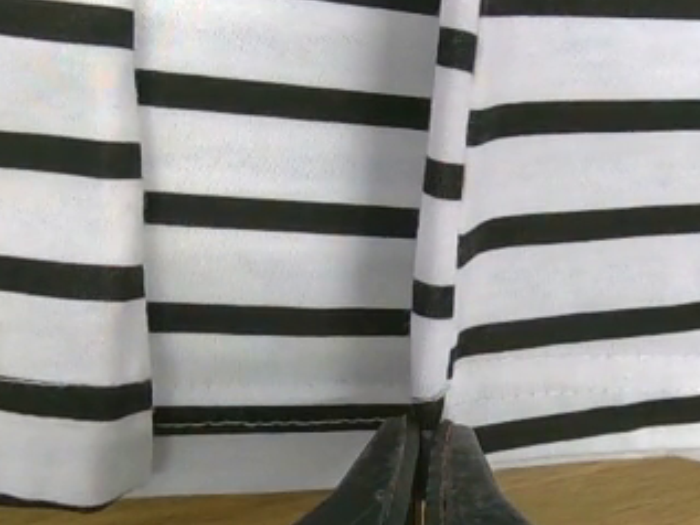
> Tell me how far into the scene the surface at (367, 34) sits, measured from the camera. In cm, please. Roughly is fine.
Maybe 14 cm.
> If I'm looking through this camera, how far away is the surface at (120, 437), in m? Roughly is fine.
Around 0.15 m.
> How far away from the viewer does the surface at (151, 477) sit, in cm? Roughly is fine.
Roughly 16 cm.
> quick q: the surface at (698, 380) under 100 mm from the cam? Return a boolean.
False
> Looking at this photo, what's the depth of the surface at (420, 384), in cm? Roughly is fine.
The camera is 15 cm from the surface at (420, 384).
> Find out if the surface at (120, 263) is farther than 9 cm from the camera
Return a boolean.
True
